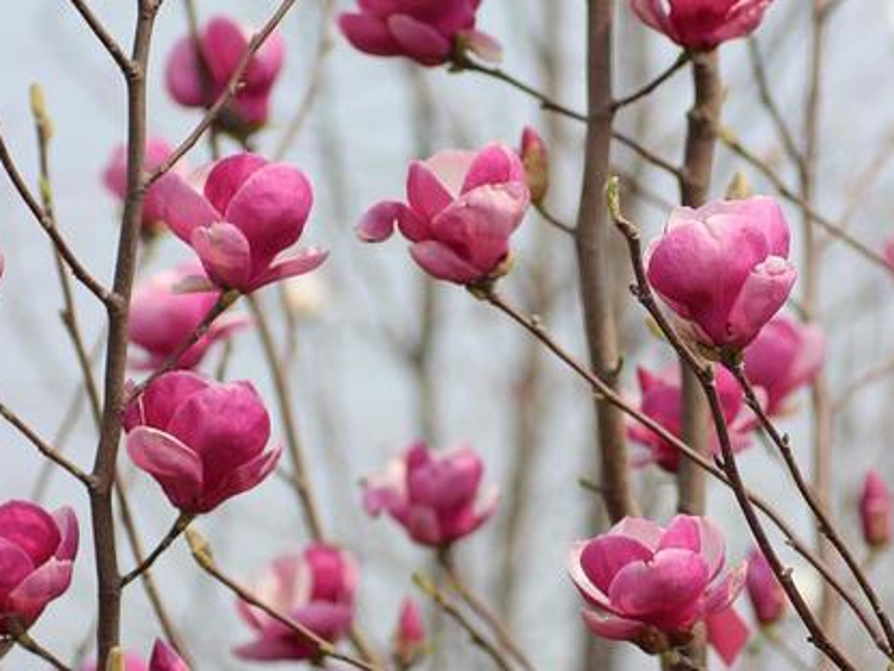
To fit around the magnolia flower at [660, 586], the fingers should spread nine centimetres.
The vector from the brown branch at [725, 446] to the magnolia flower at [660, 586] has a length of eleven centimetres.
